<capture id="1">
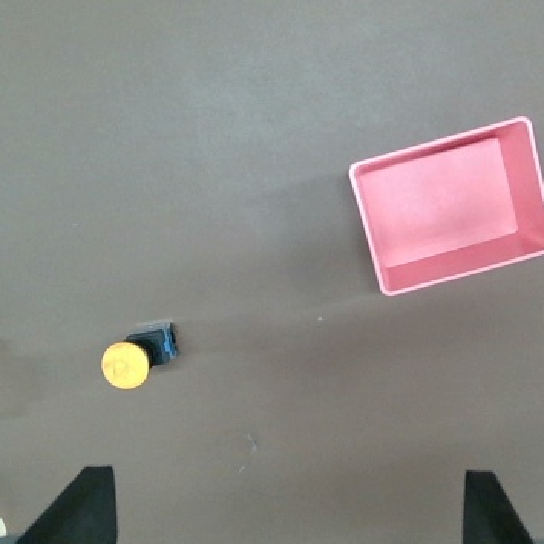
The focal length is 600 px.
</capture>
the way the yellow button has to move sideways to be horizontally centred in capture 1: right.
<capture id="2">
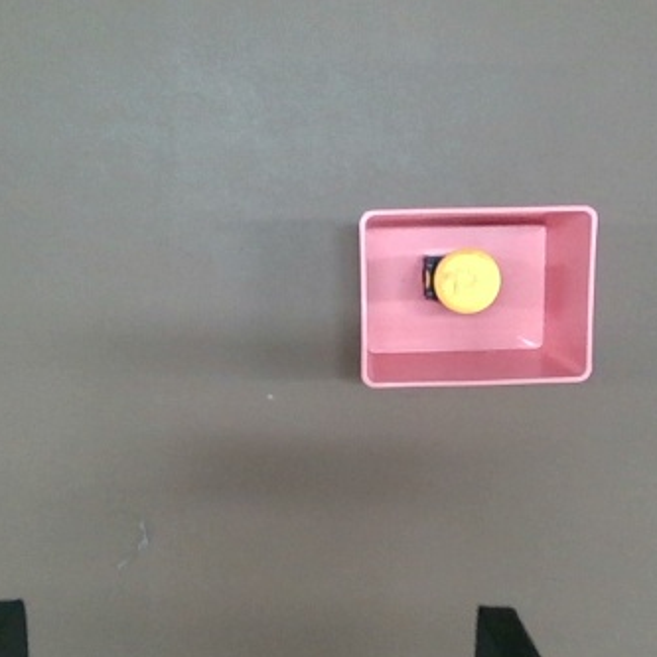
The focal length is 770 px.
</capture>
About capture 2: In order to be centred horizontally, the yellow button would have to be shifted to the left.
